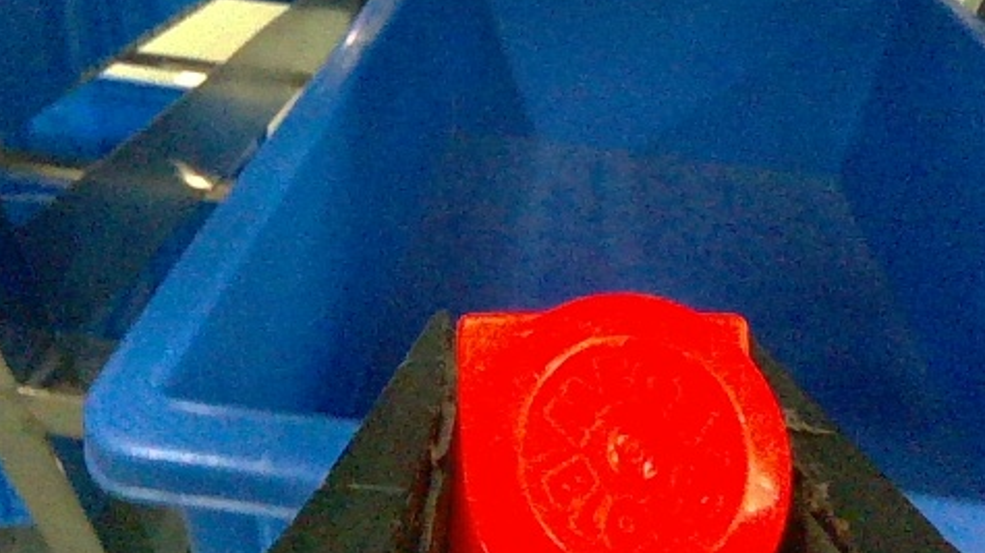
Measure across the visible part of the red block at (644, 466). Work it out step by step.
Physical span ≈ 2.8 cm
Endpoints: (456, 460), (790, 472)
Span in the image = √((790 − 456)² + (472 − 460)²) = 334 px
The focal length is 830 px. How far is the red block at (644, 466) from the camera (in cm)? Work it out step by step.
Distance = focal length × physical span ÷ span in the image = 830 × 2.8 ÷ 334 = 7.0 cm
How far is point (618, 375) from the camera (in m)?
0.075
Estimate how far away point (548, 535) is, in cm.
6.6
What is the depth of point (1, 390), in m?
0.422
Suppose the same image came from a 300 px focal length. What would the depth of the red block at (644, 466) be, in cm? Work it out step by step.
Distance = focal length × physical span ÷ span in the image = 300 × 2.8 ÷ 334 = 2.5 cm
